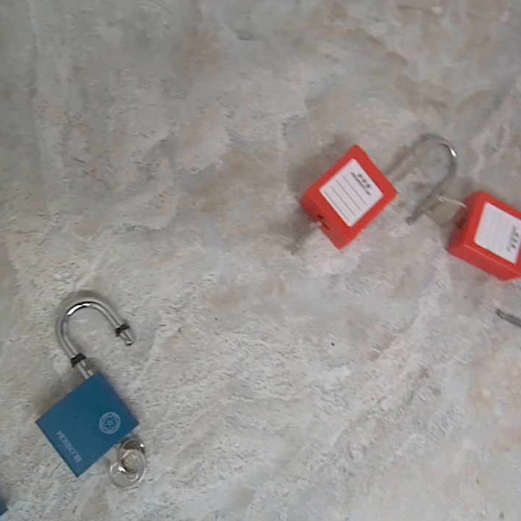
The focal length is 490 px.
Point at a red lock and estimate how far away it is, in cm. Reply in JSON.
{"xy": [355, 192], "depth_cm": 29.2}
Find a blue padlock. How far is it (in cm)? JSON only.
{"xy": [91, 424], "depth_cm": 25.0}
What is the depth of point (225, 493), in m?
0.273
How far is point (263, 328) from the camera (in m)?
0.290
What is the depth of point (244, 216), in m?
0.297
